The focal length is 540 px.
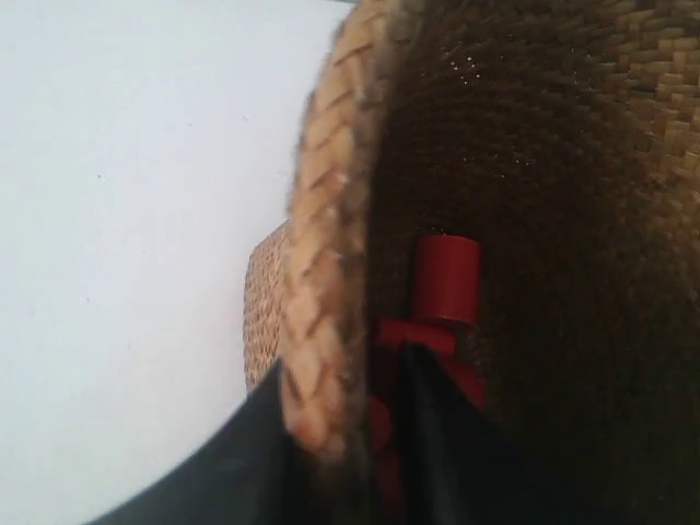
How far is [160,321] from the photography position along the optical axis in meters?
0.30

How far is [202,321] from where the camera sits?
1.013 feet

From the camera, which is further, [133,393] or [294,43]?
[294,43]

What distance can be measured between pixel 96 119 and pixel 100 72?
0.03m

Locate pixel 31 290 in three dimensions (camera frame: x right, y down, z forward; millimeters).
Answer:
(-161, 26, 276)

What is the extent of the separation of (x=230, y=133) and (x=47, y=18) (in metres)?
0.12

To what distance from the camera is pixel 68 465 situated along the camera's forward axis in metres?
0.26

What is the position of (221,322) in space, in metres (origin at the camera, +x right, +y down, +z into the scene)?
(-0.073, 0.049, 0.313)

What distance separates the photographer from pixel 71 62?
1.040 feet

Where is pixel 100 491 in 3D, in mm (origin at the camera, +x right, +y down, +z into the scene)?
(-121, 123, 265)

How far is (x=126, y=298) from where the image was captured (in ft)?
0.97

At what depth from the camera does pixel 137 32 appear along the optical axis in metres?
0.34

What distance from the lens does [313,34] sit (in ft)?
1.32

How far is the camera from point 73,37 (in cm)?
32.2

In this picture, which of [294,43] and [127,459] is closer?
[127,459]

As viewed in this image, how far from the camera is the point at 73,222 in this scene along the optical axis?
0.964ft

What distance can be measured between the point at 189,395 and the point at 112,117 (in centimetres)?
16.7

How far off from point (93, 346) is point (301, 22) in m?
0.26

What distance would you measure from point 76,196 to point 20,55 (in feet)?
0.29

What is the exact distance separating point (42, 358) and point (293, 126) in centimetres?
20.5

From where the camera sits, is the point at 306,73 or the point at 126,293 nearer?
the point at 126,293
